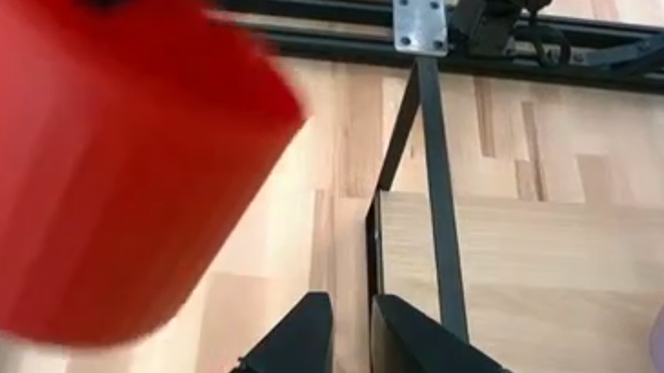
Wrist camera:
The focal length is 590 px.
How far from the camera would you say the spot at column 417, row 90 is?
~348 millimetres
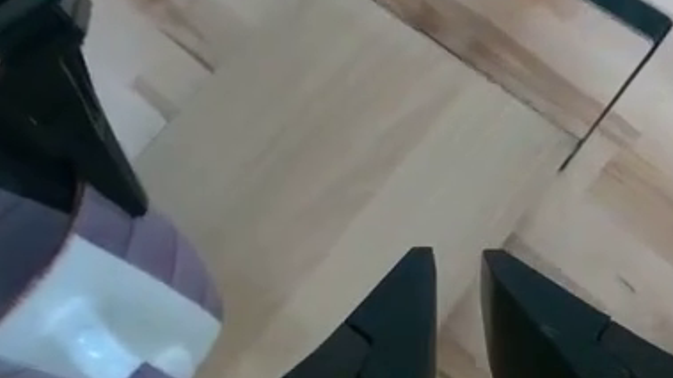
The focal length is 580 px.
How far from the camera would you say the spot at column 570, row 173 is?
~345 millimetres
